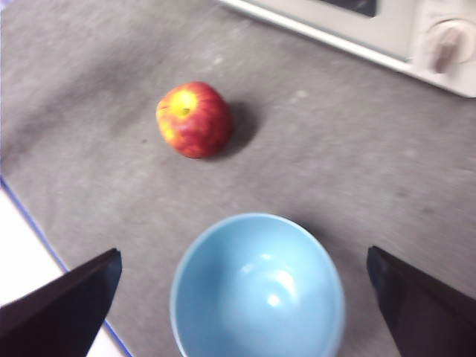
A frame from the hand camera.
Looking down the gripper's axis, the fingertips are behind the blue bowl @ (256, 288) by 131 mm.
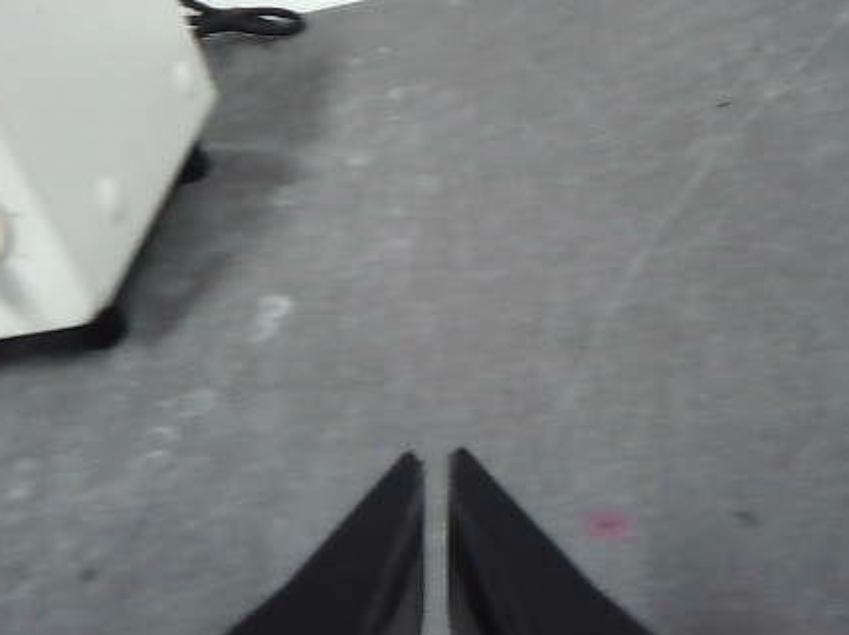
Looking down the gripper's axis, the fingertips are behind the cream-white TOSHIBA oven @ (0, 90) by 196 mm.
